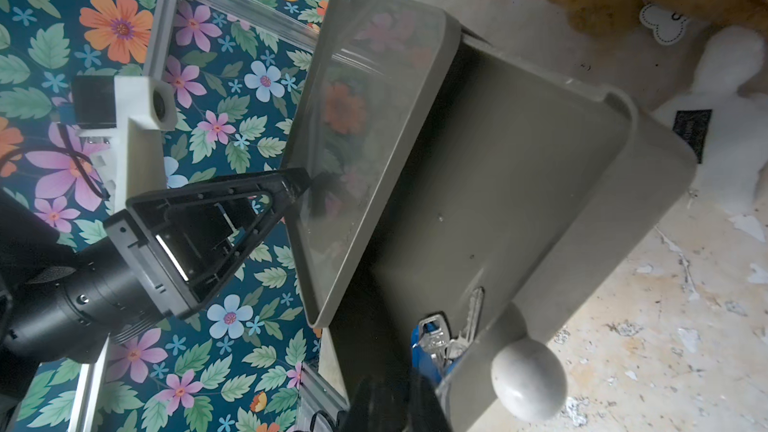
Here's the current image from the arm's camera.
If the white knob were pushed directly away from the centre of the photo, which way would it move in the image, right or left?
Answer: right
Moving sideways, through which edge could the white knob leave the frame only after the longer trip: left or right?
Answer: left
